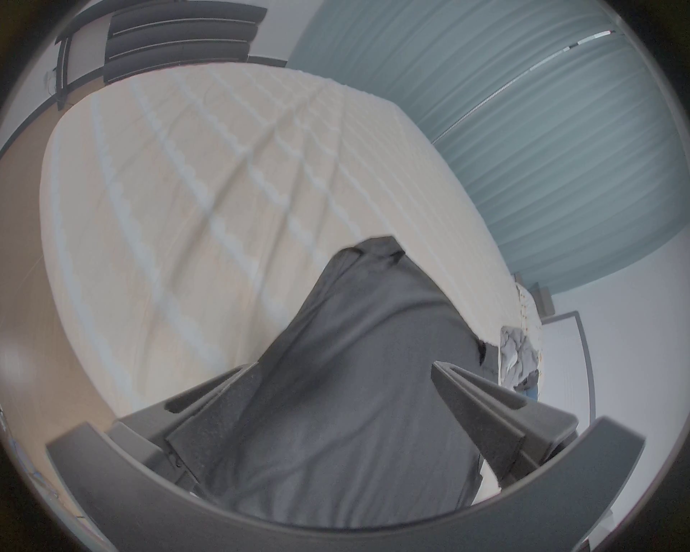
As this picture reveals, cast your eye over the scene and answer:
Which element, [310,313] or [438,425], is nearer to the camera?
[310,313]

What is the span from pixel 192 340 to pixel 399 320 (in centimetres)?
23.4

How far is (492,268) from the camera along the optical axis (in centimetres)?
70.2

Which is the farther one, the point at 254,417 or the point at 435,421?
the point at 435,421

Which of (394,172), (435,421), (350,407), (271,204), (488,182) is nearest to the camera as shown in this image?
(350,407)

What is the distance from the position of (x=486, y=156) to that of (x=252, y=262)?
5.162ft

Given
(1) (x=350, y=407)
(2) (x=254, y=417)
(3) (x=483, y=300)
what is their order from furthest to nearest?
(3) (x=483, y=300), (1) (x=350, y=407), (2) (x=254, y=417)

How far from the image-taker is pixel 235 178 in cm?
17.8

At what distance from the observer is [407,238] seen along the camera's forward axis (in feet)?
1.09

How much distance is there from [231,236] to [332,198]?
0.490 ft

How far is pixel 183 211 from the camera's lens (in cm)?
13.8

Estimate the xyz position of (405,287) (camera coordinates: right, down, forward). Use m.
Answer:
(0.090, 0.017, 0.266)

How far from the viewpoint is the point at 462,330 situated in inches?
13.64

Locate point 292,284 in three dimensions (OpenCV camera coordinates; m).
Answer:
(-0.051, 0.008, 0.183)

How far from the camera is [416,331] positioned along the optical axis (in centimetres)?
25.7

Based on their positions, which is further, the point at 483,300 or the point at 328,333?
the point at 483,300

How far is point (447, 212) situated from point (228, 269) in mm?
611

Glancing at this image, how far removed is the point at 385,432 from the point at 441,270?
32.1 centimetres

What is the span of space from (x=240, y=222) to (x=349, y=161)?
24.2cm

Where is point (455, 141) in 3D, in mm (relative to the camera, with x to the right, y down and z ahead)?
(791, -956, 1026)

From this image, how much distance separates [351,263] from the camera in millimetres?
228

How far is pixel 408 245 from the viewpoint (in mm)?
326

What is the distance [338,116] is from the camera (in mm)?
363
